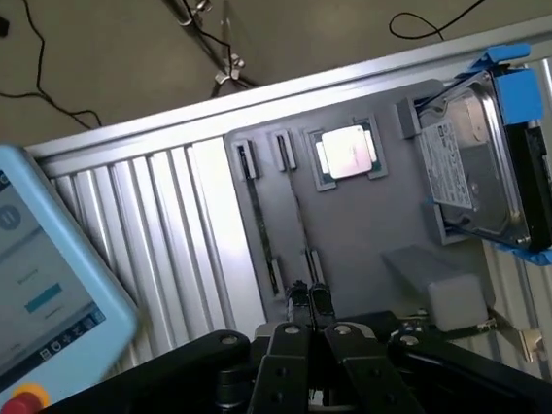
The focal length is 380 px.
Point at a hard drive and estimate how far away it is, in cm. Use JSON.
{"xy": [485, 165], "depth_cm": 21.8}
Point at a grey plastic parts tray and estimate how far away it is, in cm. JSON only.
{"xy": [349, 220], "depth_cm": 34.9}
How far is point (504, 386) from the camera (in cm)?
8.0
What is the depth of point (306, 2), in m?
1.213
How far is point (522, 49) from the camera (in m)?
0.186
